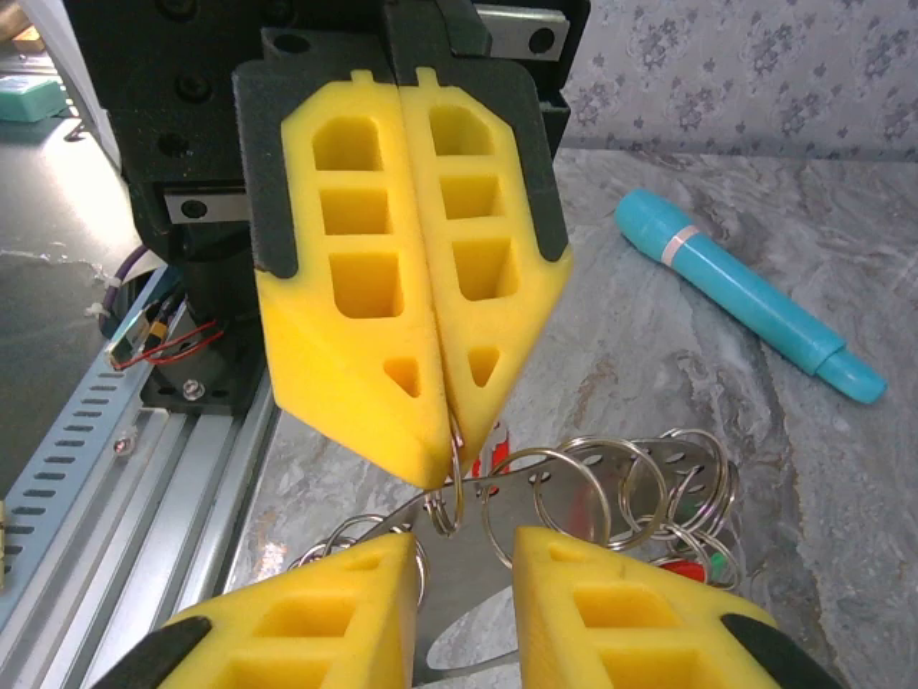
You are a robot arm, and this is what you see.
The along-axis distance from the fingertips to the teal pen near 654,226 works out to thirty-eight centimetres.
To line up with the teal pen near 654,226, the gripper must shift right.
